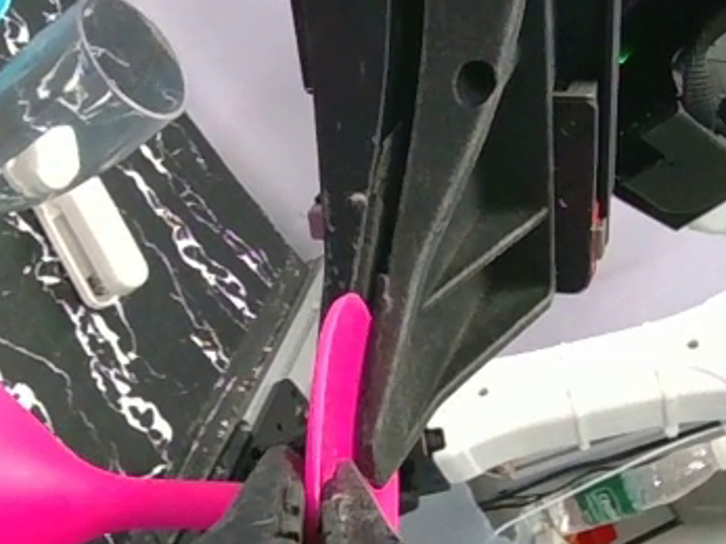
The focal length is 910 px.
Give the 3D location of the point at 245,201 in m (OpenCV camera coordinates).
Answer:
(-0.100, -0.058, 0.772)

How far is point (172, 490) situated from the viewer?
0.160 meters

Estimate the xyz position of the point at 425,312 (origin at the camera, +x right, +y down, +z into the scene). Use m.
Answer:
(0.012, 0.009, 0.184)

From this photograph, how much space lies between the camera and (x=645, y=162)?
0.997ft

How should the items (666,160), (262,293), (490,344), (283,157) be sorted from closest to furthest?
(490,344), (666,160), (262,293), (283,157)

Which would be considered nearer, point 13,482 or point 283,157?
point 13,482

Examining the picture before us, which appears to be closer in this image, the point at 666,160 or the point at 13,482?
the point at 13,482

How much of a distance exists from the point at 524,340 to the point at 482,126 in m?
0.694

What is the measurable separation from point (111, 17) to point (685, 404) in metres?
0.366

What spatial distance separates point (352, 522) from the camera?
0.105m

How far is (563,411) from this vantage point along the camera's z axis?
20.78 inches

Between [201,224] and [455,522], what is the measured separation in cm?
36.6

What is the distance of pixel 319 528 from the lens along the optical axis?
4.25 inches

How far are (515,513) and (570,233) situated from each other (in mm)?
749

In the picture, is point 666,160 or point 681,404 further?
point 681,404

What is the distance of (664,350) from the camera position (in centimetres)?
52.3

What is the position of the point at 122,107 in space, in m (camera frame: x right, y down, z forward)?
(-0.089, -0.060, 0.335)

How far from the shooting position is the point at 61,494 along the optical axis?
15.8cm

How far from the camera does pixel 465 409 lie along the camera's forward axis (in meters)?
0.541

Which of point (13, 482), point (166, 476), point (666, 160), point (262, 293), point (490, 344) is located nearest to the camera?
point (13, 482)

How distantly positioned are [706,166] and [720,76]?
2.9 cm

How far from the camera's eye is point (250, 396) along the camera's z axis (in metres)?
0.664

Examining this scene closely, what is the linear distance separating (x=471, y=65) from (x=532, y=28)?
0.065 feet
